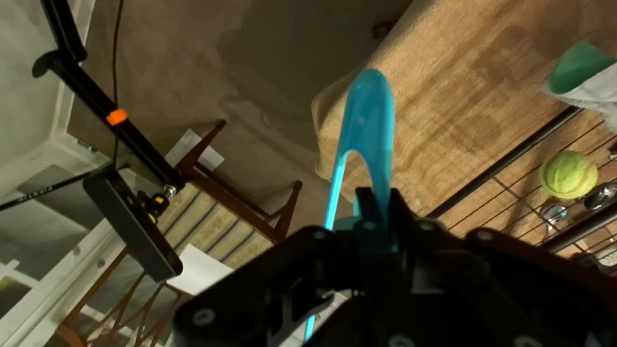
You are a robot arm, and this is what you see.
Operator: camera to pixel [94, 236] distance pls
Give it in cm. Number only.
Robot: 155.5
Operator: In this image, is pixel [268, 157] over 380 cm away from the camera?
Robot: No.
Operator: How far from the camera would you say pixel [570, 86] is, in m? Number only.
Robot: 0.449
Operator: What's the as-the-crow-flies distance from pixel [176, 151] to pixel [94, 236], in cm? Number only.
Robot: 52.3
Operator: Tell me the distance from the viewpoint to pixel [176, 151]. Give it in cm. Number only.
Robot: 176.1
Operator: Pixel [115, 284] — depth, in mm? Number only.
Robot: 1407
